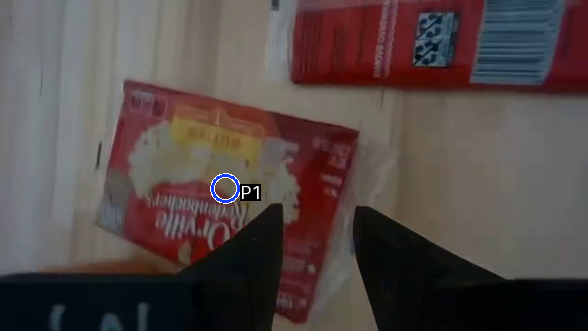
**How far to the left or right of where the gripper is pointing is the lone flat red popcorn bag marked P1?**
5.3 cm to the left

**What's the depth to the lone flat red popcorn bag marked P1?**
around 18.0 cm

